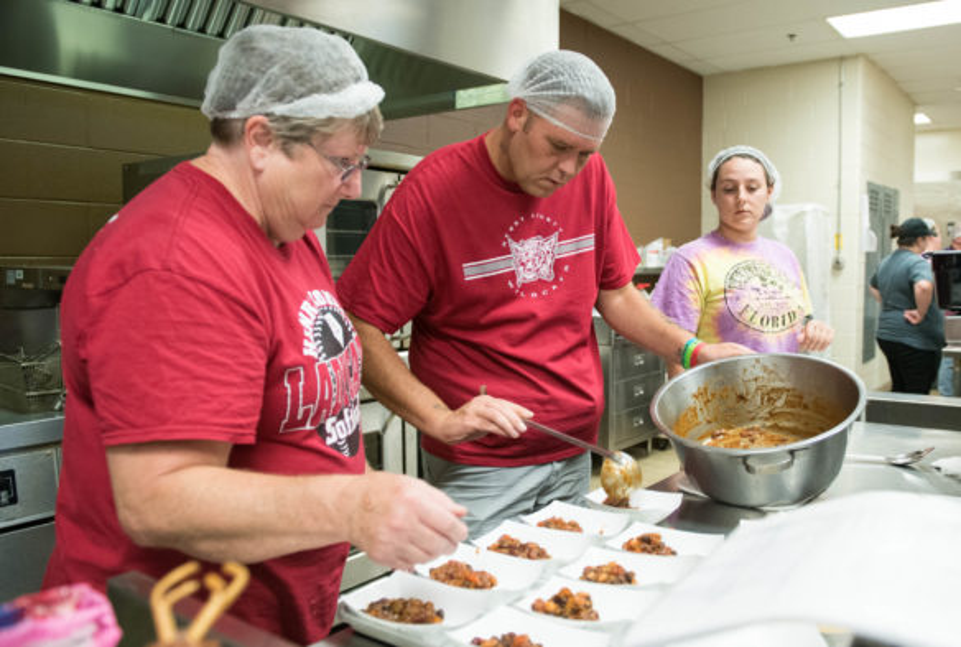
The difference in camera distance, the stainless steel mixing bowl near x=767, y=407 minus the eyeglasses near x=344, y=163, is 0.64 metres.
The difference in camera distance, the spot at x=622, y=308 minus the spot at x=214, y=338, is 1.14 metres.
The difference in camera distance, the spot at x=466, y=203 minus the spot at x=270, y=507, is 0.87 metres.
